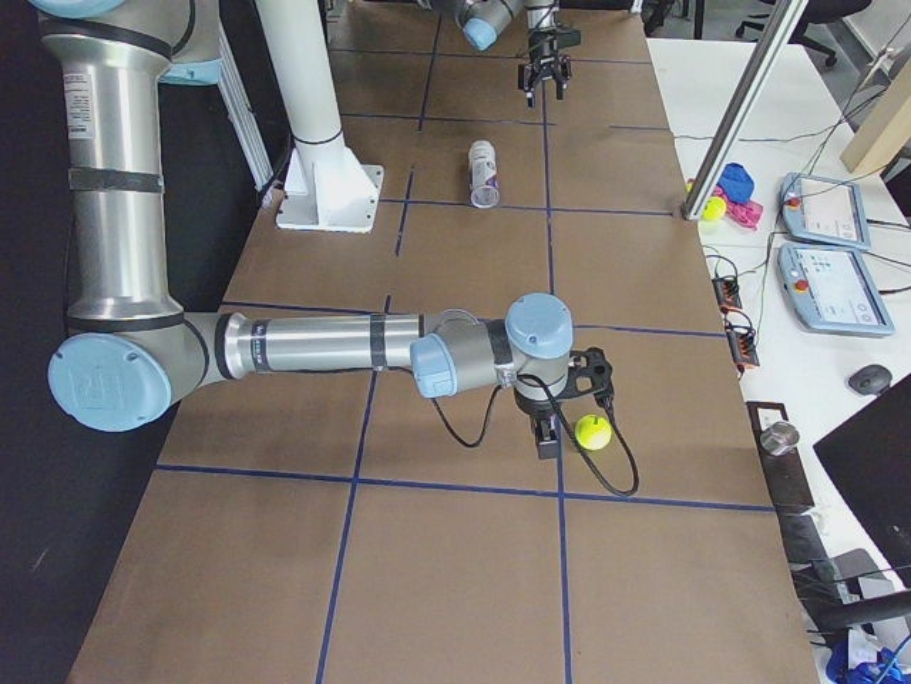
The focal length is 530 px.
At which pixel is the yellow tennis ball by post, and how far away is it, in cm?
(715, 207), 154.5 cm
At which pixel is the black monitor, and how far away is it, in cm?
(869, 455), 88.3 cm
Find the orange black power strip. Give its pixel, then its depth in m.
(742, 341), 1.288 m
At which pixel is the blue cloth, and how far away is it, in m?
(736, 183), 1.658 m
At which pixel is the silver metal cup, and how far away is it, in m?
(777, 438), 1.080 m
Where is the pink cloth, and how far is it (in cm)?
(749, 214), 157.1 cm
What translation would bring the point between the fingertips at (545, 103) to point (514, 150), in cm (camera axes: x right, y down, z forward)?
-5.2, 3.1, 25.8
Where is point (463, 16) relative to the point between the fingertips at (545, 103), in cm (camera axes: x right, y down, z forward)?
-21.4, -20.8, -2.7
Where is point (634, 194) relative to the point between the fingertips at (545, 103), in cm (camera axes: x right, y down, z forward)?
27.7, 19.7, 14.3
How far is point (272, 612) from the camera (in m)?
0.891
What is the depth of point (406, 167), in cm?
156.4
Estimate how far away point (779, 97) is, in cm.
197.5
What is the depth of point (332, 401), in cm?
111.9
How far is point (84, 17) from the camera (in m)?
0.501
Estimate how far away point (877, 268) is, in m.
1.473
